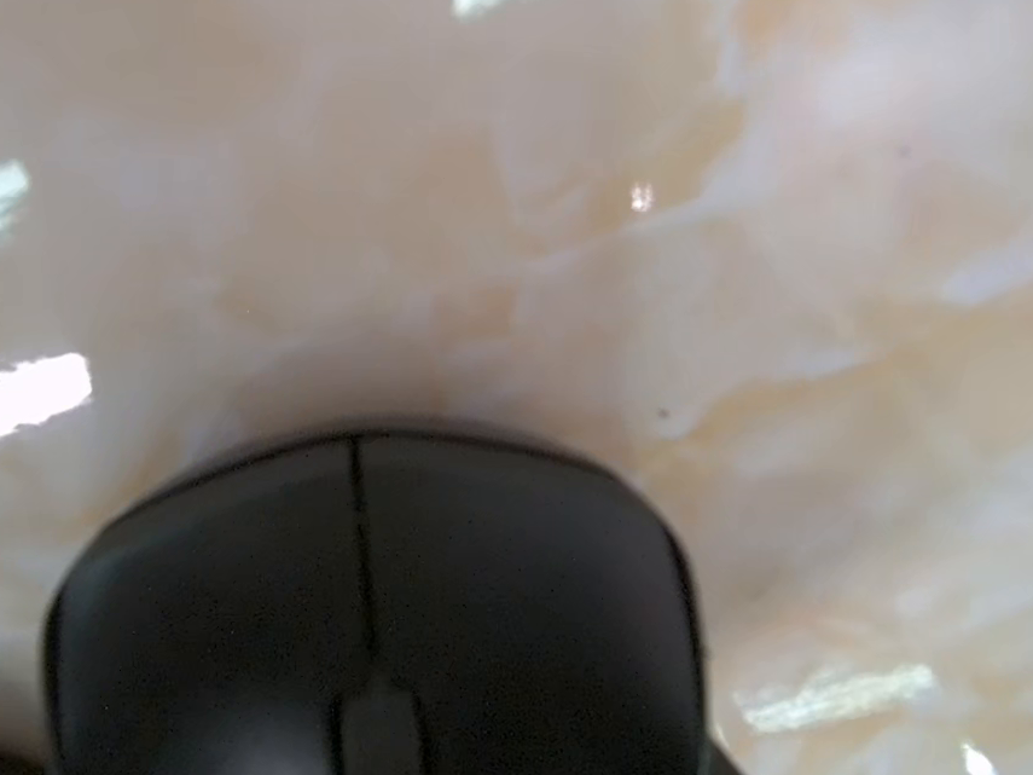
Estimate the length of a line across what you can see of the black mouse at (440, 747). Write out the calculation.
Actual size ~ 5.9 cm
Edges: (52, 747), (709, 747)
Size in pixels = 709 - 52 = 657 px
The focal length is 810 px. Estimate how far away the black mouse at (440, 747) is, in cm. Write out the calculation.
Distance from the camera = focal length * actual size / size in pixels = 810 * 5.9 / 657 = 7.3 cm
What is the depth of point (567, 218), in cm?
6.7
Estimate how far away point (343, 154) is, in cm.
6.3
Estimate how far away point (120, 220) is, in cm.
6.4
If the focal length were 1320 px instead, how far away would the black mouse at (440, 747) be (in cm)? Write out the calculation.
Distance from the camera = focal length * actual size / size in pixels = 1320 * 5.9 / 657 = 11.9 cm
